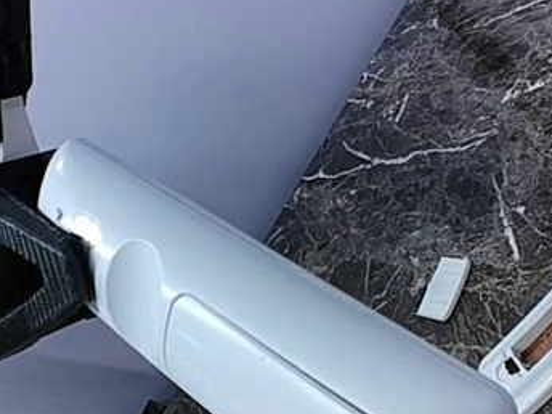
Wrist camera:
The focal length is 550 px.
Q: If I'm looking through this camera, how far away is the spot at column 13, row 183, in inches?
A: Somewhere near 6.7 in.
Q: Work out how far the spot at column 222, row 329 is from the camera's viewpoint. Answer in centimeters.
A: About 11.0 cm.
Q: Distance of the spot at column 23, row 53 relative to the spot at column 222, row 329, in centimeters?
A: It comes to 14.0 cm.
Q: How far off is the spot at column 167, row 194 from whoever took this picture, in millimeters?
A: 135 mm from the camera.
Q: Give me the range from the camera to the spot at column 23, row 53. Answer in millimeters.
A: Depth: 186 mm.
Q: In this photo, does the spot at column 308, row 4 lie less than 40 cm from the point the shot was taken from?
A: no
